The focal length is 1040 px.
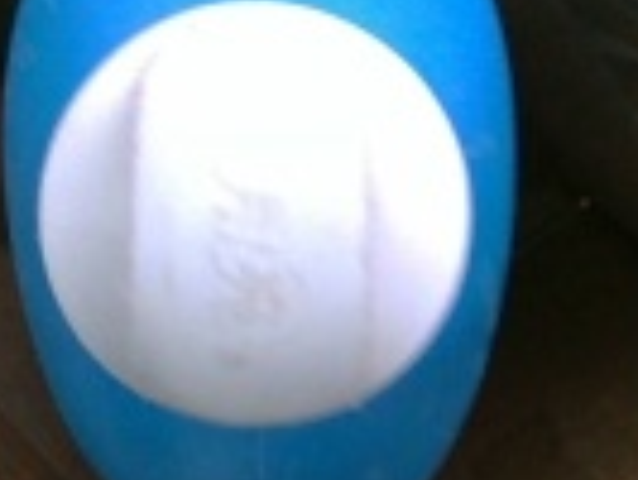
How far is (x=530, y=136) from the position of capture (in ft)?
0.844

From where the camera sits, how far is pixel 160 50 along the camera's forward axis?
0.074m

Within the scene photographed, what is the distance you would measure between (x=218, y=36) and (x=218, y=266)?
1.6cm

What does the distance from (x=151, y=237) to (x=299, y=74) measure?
15mm

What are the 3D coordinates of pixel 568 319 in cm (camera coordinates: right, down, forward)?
(5.2, 1.7, 23.1)

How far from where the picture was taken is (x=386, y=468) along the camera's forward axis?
112mm

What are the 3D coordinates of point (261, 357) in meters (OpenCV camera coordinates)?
(-0.004, 0.009, 0.078)

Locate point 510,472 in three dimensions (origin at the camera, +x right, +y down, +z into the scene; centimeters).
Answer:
(3.4, 4.3, 19.5)

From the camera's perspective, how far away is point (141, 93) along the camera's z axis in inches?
2.90

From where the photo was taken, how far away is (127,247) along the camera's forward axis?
75mm

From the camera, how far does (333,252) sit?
7.6cm

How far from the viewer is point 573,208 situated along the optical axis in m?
0.266

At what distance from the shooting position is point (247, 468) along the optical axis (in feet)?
0.346

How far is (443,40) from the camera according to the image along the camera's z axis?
98 mm
